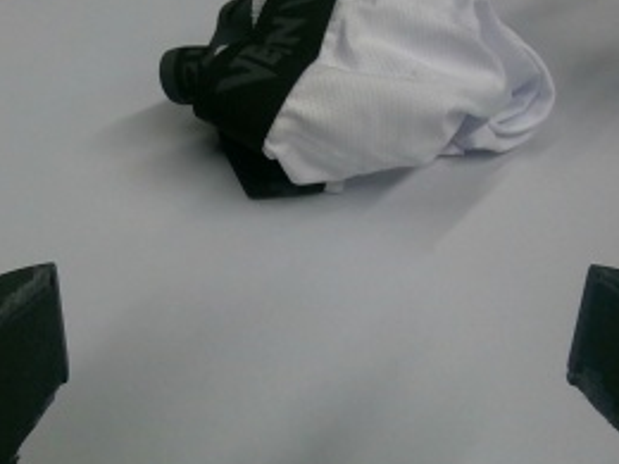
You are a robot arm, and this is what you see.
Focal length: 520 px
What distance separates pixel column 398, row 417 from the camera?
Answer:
18.9 centimeters
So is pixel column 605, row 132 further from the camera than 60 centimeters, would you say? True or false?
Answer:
false
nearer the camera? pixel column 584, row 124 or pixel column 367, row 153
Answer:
pixel column 367, row 153
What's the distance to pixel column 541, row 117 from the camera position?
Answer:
30.5 centimeters
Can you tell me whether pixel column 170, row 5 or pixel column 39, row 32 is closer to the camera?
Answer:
pixel column 39, row 32
